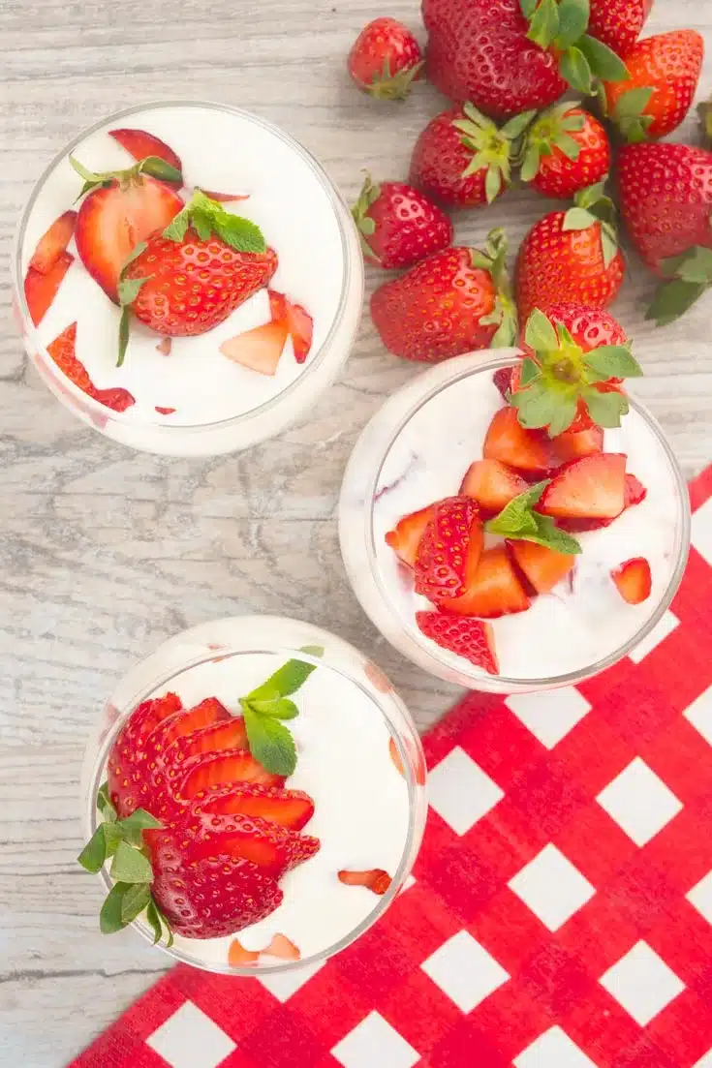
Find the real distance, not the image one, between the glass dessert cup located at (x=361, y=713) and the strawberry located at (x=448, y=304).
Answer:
approximately 0.117 m
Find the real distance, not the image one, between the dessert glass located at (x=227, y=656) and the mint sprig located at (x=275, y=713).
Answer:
approximately 0.020 m
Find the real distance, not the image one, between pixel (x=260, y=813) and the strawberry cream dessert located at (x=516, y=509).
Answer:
approximately 0.098 m
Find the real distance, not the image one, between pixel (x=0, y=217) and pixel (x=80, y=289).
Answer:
approximately 0.075 m
